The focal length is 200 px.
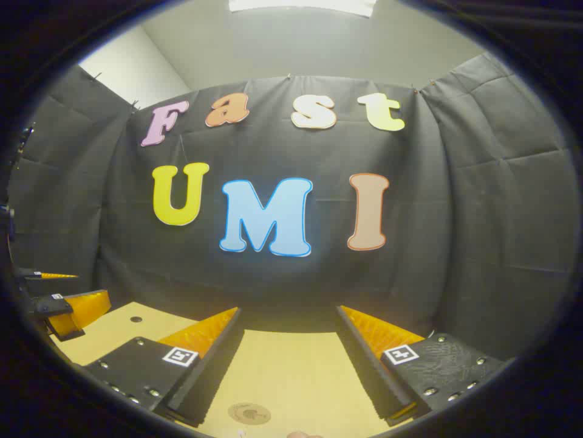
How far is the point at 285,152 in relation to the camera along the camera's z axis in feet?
2.145

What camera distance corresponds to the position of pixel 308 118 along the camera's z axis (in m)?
0.683

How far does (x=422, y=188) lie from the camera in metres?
0.571

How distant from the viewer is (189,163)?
0.703 metres

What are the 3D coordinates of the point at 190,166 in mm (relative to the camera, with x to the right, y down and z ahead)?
(-395, -244, 699)

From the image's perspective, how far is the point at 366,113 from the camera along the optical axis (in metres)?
0.667

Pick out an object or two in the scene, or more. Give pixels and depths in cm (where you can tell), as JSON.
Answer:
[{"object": "round brown coaster", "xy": [248, 413]}, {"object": "desktop", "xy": [291, 370], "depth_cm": 37.1}]

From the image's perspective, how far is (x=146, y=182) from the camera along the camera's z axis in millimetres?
711

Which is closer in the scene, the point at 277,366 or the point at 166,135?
the point at 277,366

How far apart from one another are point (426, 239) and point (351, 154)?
0.403 m

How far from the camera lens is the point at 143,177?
71.6 centimetres

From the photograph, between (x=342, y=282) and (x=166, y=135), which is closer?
(x=342, y=282)

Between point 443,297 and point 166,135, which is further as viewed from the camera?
point 166,135

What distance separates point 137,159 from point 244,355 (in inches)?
41.62

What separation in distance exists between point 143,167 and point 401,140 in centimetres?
110.7

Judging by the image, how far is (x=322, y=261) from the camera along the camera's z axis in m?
0.577

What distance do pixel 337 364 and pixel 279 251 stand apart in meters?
0.419

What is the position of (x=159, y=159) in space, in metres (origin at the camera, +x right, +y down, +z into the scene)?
(-0.586, -0.324, 0.721)
